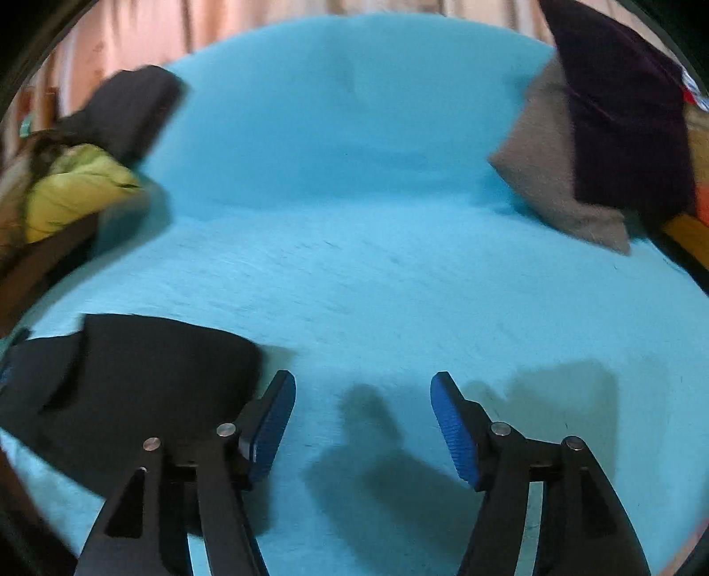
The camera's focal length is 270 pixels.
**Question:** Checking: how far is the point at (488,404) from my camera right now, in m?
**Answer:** 0.148 m.

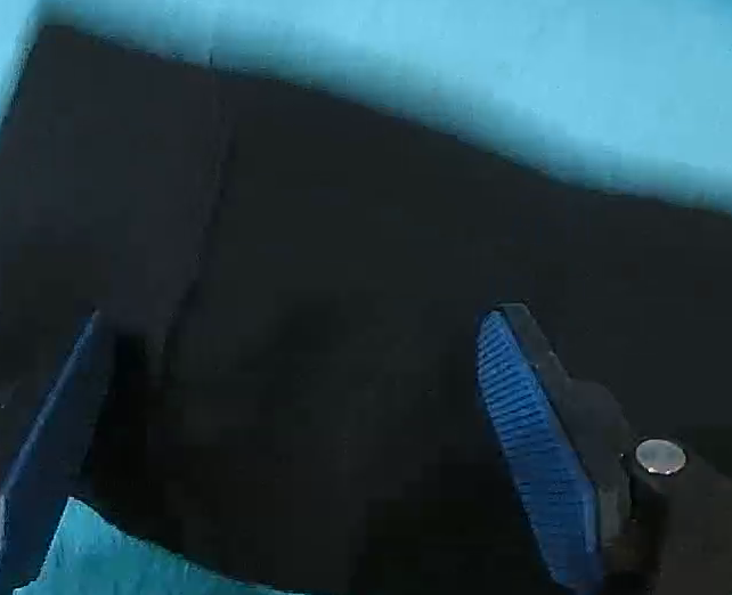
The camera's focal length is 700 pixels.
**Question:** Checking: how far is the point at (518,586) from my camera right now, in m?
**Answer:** 0.152 m.

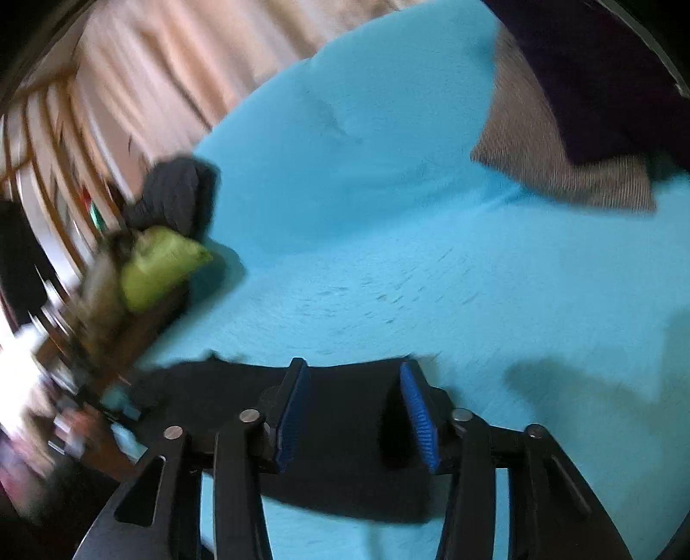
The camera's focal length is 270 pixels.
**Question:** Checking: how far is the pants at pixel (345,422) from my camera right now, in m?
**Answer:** 0.222 m.

